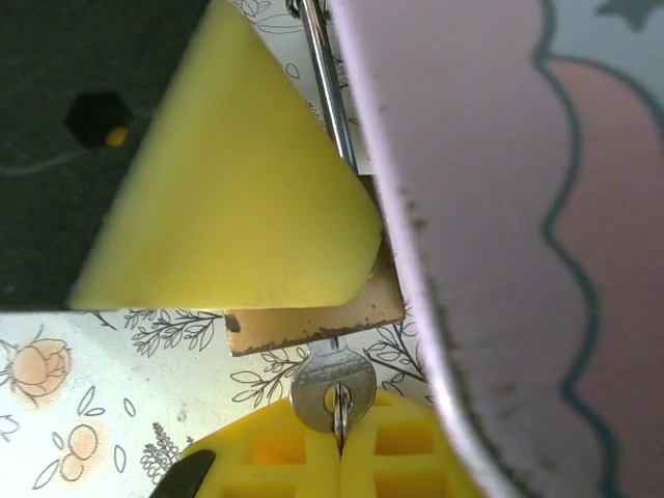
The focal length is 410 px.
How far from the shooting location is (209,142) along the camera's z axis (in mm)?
41

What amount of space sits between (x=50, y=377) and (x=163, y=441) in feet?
0.13

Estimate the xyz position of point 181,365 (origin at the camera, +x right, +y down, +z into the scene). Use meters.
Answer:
(-0.041, 0.031, 0.106)

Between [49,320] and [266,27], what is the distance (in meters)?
0.12

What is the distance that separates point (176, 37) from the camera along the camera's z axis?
0.133 ft

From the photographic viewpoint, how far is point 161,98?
0.130ft

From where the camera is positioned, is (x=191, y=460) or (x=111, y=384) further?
(x=111, y=384)

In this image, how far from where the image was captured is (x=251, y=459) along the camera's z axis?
0.224 feet

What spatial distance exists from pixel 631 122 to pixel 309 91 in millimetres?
102

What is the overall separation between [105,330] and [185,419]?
3.6cm

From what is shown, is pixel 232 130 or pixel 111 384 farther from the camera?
pixel 111 384

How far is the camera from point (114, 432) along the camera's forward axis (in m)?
0.10

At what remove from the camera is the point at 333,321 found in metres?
0.07

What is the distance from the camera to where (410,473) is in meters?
0.06

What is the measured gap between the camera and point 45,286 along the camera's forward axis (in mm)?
36

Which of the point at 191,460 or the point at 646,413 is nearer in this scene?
the point at 646,413

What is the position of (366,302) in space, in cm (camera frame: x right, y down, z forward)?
(0.5, 0.9, 6.6)

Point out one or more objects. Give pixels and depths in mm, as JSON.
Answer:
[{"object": "yellow wedge", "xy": [229, 187], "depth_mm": 43}, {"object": "key", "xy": [330, 381], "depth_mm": 75}, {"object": "padlock", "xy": [312, 316], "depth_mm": 64}]
